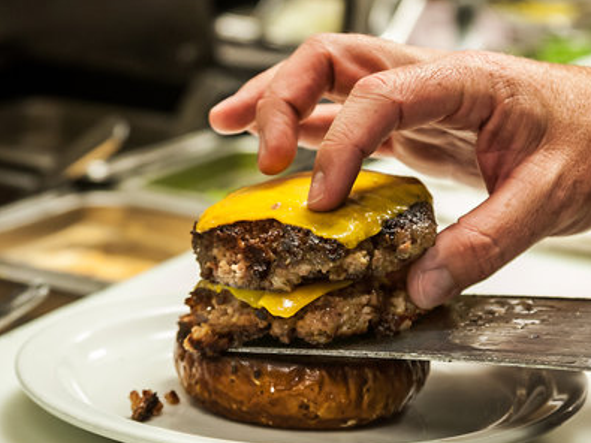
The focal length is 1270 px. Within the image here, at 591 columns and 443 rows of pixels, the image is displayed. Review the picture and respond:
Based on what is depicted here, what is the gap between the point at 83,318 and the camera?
151cm

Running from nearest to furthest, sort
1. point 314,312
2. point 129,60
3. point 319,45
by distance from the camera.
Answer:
point 314,312 < point 319,45 < point 129,60

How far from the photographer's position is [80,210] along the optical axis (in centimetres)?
249

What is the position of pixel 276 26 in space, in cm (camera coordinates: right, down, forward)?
(-7, -68, 442)

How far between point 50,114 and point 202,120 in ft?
1.56

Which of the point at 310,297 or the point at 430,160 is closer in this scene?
the point at 310,297

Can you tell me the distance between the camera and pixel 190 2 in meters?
3.91

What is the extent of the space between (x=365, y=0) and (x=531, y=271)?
5.51 ft

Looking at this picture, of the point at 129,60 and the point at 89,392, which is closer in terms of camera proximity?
the point at 89,392

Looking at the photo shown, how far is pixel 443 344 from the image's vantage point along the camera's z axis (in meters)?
1.25

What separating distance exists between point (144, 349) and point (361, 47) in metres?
0.44

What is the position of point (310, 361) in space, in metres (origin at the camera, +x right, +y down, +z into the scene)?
(0.02, 0.14, 1.27)

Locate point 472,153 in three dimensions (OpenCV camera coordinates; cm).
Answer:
(23, -9, 163)

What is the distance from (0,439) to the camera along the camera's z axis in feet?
4.35

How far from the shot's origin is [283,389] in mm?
1262

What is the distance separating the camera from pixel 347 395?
1269 mm

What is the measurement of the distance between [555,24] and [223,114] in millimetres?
2956

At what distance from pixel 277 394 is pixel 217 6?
3.90m

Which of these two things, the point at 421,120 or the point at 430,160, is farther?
the point at 430,160

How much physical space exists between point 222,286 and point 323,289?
4.3 inches

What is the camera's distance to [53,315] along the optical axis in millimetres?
1687

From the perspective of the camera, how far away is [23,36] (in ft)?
11.8

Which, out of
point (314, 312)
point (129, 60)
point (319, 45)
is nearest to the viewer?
point (314, 312)
